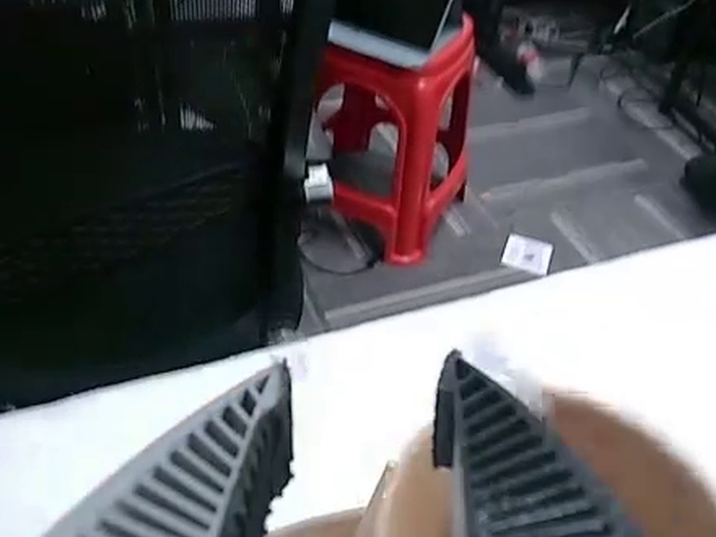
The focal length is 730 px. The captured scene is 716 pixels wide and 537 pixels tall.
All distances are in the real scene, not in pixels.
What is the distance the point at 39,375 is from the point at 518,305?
473 mm

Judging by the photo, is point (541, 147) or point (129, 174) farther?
point (541, 147)

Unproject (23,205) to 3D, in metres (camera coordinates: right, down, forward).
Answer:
(-0.281, -0.053, 0.609)

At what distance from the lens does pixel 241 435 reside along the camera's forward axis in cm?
10.9

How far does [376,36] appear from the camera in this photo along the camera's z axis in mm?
1267

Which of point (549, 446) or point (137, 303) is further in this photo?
point (137, 303)

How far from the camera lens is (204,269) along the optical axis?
70.9cm

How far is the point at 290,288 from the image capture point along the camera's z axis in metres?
0.787

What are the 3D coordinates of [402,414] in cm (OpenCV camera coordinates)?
(2.5, 8.2, 41.7)

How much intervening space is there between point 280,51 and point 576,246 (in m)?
1.117

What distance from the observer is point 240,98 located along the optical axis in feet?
1.926

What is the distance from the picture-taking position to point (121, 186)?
624 millimetres

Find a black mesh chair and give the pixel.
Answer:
[59, 140]

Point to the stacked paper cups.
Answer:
(659, 500)

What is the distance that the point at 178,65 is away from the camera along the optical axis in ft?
1.741

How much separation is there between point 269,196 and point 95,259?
16.8 centimetres

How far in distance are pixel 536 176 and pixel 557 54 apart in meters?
0.573

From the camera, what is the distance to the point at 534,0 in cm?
223.4

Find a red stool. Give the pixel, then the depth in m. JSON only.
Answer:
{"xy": [407, 124], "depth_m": 1.276}

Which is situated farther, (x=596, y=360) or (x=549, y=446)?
(x=596, y=360)
